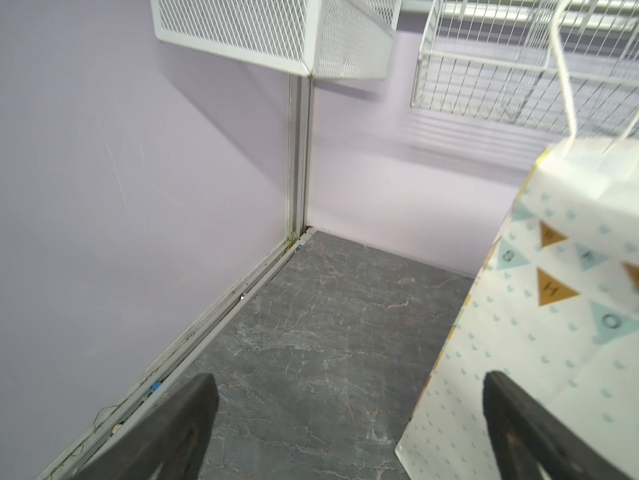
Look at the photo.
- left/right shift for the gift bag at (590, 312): right by 10.2 cm
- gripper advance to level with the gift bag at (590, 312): 2.4 cm
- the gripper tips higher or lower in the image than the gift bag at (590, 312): lower
